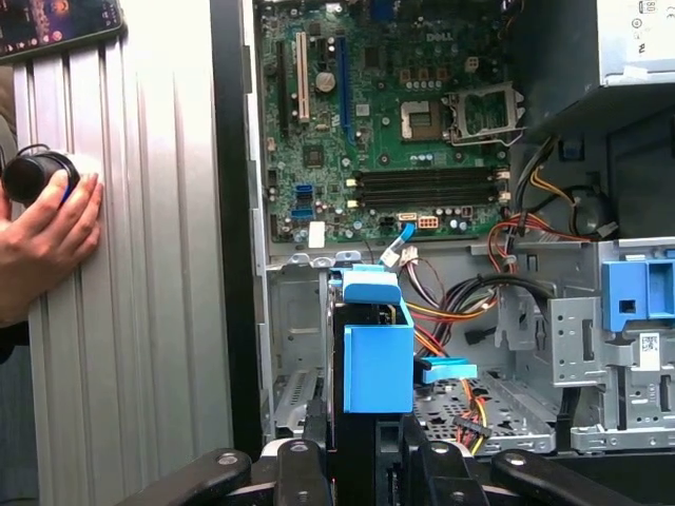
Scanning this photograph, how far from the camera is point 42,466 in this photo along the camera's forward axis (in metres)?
0.455

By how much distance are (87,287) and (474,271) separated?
41.7 centimetres

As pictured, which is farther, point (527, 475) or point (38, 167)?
point (38, 167)

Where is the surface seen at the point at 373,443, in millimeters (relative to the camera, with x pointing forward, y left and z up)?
(123, -11, -55)

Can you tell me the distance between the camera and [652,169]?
1.206ft

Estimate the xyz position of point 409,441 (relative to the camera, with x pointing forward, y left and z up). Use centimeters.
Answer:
(11.9, -2.1, -5.2)

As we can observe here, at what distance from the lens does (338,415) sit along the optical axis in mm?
124

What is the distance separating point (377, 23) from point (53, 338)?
1.579 ft

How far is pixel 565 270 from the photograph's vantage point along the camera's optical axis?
1.063 ft

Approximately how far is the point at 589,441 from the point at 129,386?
435 millimetres

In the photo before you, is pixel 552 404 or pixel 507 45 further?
pixel 507 45

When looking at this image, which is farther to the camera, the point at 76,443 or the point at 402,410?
the point at 76,443

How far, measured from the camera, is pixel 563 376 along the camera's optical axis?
0.282 metres

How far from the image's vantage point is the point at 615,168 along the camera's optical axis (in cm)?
41.8

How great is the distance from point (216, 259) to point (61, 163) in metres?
0.185

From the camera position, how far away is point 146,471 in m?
0.455

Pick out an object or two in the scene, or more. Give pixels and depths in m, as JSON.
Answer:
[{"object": "blue carrier", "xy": [377, 368], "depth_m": 0.119}]

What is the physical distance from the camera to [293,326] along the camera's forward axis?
1.460 ft
